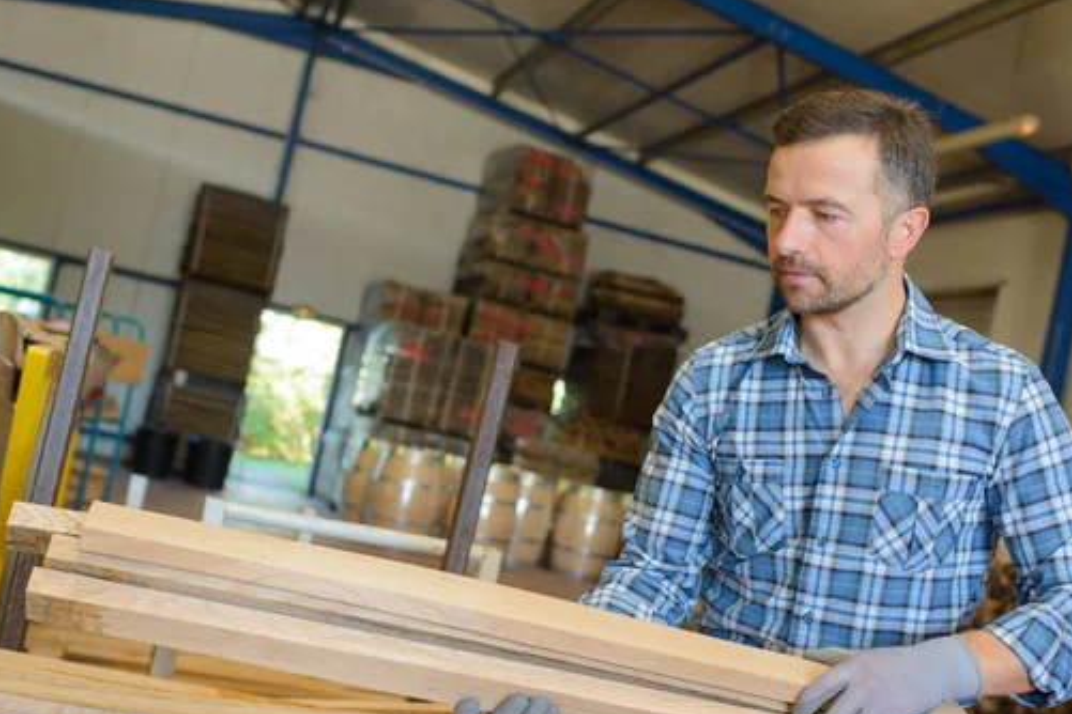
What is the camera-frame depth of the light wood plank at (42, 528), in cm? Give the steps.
Edge pixels: (6, 524), (78, 535)
Physical span parallel to the image plane ~ 10.8 cm
Apparent span = sqrt((78 - 6)**2 + (535 - 524)**2) = 73 px
Focal length ~ 1120 px
Depth = focal length * physical span / apparent span = 1120 * 10.8 / 73 = 165.7 cm
